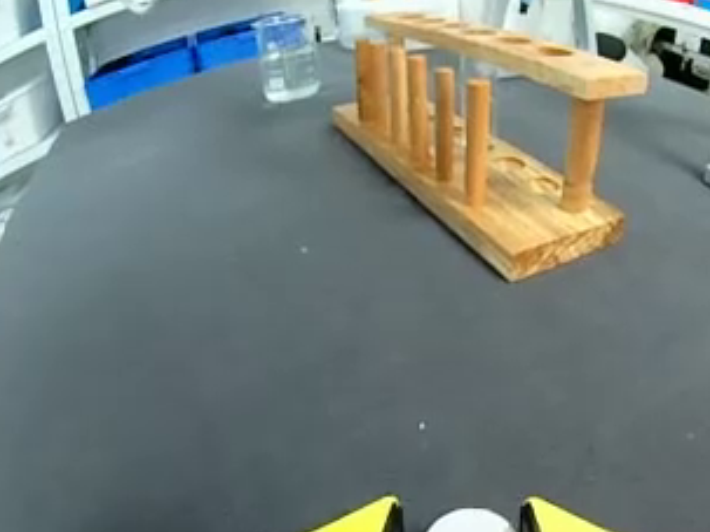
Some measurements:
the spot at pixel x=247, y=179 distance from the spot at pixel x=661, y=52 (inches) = 136.9
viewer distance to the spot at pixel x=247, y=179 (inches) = 13.0
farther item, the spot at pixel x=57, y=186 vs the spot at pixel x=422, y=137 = spot at pixel x=57, y=186
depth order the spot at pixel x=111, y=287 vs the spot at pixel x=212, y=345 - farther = spot at pixel x=111, y=287
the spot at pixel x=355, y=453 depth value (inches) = 5.7
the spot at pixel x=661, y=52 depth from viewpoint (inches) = 106.2
